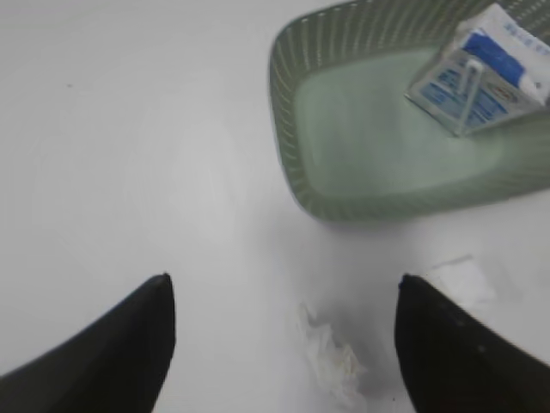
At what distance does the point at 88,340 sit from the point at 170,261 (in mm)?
276

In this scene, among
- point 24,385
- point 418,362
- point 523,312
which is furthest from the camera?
point 523,312

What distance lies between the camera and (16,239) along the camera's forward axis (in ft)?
1.165

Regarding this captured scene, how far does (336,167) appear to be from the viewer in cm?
33.0

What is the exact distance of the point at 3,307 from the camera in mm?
354

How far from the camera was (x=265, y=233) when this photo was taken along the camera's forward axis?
1.154 ft

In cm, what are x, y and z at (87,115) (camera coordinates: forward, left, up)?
(35.5, 15.9, 6.6)

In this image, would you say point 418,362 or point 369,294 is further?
point 369,294

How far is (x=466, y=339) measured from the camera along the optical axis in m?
0.084

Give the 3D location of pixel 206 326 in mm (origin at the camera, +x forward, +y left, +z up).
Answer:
(347, 58, -108)

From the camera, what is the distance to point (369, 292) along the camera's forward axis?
13.03 inches

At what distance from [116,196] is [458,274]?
0.280 metres

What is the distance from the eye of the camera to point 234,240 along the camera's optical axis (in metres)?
0.353

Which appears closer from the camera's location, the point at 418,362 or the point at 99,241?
the point at 418,362

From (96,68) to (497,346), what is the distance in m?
0.361

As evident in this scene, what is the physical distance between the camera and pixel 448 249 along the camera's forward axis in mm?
323

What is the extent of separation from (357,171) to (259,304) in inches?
5.30
